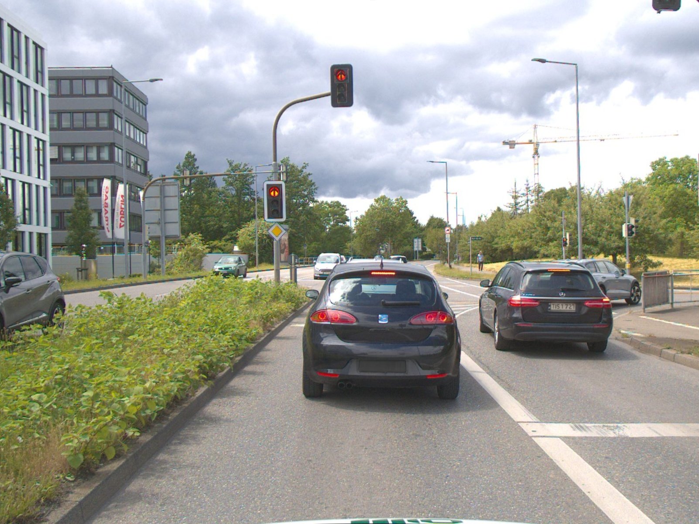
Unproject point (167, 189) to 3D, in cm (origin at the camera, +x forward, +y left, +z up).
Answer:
(4494, 1147, 437)

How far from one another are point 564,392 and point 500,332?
149 inches

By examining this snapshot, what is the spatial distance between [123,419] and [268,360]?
18.2 ft

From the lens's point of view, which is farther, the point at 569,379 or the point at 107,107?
the point at 107,107

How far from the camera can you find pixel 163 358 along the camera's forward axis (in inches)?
306

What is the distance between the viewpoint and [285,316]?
53.6 feet

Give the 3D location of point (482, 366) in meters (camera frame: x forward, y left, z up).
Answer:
(10.14, -1.92, -1.44)

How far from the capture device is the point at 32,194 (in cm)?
5423

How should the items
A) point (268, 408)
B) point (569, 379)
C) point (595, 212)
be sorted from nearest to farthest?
1. point (268, 408)
2. point (569, 379)
3. point (595, 212)

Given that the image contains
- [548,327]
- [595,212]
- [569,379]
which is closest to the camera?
[569,379]

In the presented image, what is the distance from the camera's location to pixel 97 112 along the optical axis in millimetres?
75176

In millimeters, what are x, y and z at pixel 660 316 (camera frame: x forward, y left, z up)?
(17732, -7907, -1319)

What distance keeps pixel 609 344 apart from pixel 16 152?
165 feet

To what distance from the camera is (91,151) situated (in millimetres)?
75515

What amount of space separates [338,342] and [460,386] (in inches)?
57.4

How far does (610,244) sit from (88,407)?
4560cm

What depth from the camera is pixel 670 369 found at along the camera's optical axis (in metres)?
9.85

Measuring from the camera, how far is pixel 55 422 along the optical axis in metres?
4.99

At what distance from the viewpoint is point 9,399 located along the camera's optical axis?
5549 millimetres

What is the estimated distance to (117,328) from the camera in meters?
9.16

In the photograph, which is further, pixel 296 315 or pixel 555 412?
pixel 296 315

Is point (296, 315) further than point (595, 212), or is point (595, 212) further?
point (595, 212)

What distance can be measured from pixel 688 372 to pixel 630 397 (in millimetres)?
2308
